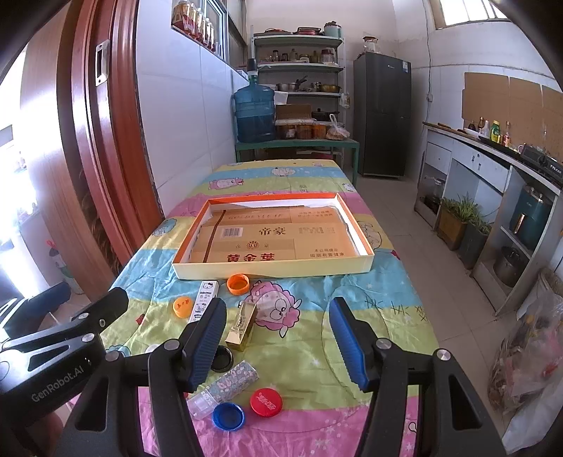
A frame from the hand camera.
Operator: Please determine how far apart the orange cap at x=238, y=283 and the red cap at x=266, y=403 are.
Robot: 17.2 cm
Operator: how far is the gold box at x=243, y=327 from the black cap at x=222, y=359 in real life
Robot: 4.4 cm
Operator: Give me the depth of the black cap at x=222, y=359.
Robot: 20.2 cm
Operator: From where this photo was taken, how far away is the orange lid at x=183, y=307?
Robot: 25.4 cm
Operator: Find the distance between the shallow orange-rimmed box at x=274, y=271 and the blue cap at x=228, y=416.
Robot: 19.7 cm
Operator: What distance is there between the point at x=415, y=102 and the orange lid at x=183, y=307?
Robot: 280.7 cm
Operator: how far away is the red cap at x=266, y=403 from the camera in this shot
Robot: 15.8 cm
